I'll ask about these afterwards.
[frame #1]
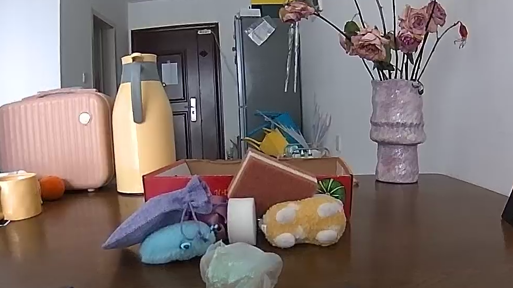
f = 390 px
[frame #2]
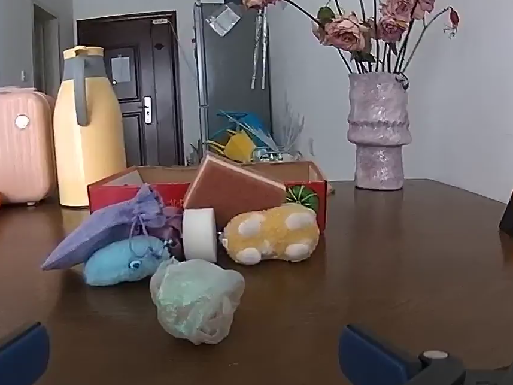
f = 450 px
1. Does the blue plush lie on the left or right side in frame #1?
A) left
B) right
A) left
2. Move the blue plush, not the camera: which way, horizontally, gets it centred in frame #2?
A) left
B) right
B) right
